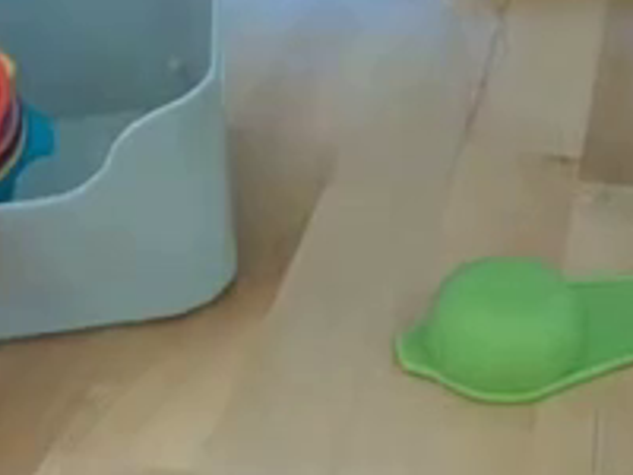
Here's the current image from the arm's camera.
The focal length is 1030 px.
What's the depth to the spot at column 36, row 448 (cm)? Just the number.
31.5
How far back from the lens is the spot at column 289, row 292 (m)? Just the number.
0.355
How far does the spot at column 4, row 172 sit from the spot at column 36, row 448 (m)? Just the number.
0.091
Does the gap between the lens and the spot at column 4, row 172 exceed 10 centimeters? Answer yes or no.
Yes.
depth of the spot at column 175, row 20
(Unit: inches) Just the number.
16.8
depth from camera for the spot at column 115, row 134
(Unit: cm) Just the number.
44.3
